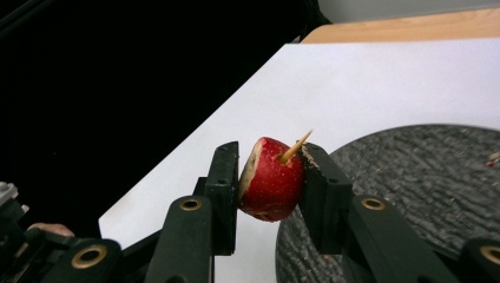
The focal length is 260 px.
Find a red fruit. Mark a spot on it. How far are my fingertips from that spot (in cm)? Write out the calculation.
Where the fingertips would meet: at (269, 156), depth ~ 11.2 cm
Red fruit: at (271, 179), depth ~ 8.3 cm
Forward = object depth - fingertip depth = 8.3 - 11.2 = -2.9 cm
Right of the fingertips ~ -0.2 cm
Down from the fingertips ~ 0.6 cm
Distance = sqrt(forward**2 + right**2 + down**2) = sqrt((-2.9)**2 + (-0.2)**2 + 0.6**2) = 3.0 cm
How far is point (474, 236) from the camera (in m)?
0.165
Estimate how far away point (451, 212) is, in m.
0.180
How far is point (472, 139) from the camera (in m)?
0.195
